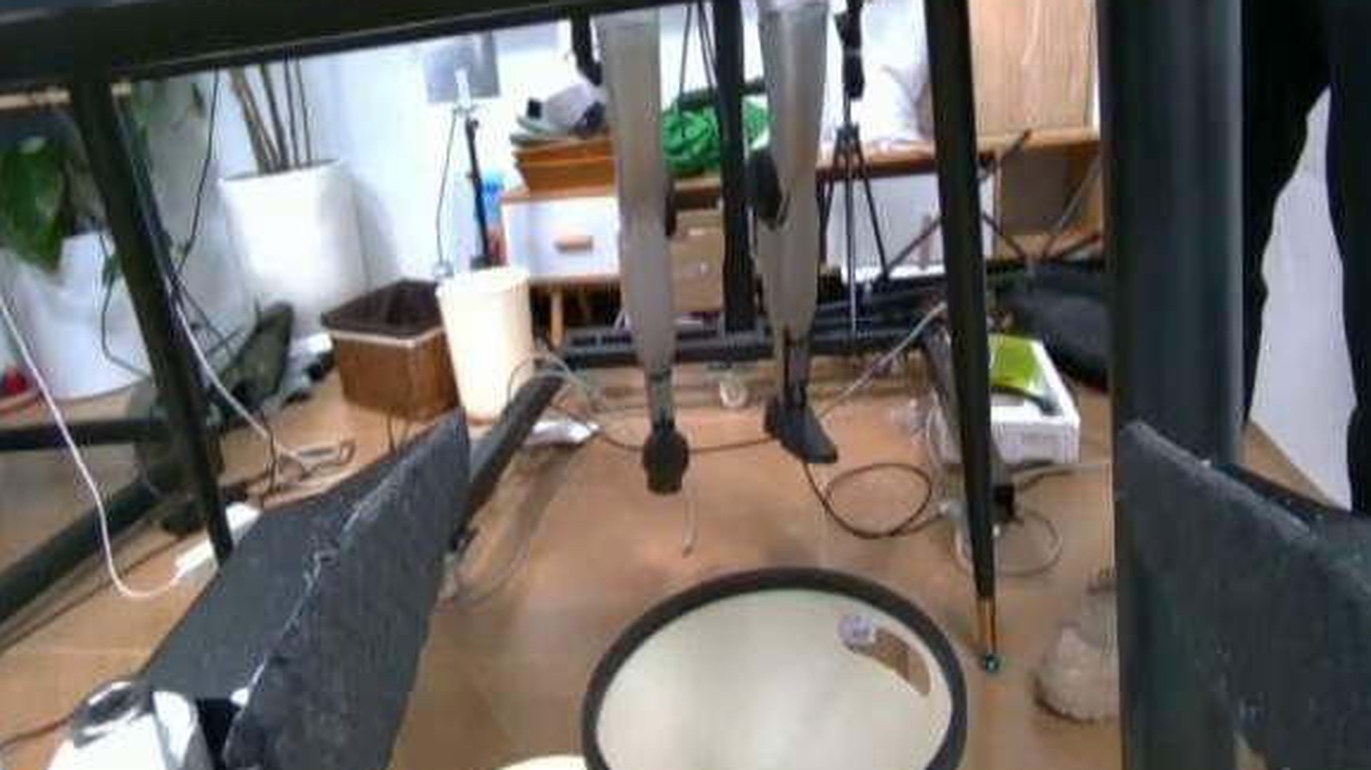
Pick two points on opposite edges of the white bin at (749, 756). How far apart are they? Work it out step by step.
Physical size ≈ 20.6 cm
Opposite edges: (585, 756), (961, 756)
Size in pixels = 961 - 585 = 376 px
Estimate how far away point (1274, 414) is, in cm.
167.6
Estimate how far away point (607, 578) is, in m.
1.485
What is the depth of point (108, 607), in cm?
153.0
